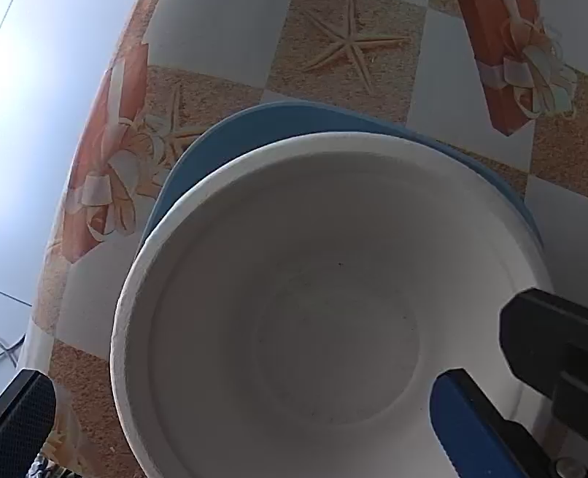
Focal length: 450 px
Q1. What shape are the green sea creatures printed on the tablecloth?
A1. They're starfish, but beige, not green.

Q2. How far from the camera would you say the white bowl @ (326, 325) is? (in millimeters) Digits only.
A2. 156

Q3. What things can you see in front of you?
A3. A white bowl, a blue item under it, and a patterned tablecloth.

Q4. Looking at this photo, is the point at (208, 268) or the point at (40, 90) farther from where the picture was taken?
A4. point at (40, 90)

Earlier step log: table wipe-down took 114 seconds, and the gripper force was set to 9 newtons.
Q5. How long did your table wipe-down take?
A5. 114 seconds

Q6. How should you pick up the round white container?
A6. Grip its rim gently and keep it level.

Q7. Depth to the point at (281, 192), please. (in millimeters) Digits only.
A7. 126

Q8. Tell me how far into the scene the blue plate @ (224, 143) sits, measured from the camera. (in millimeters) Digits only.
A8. 147

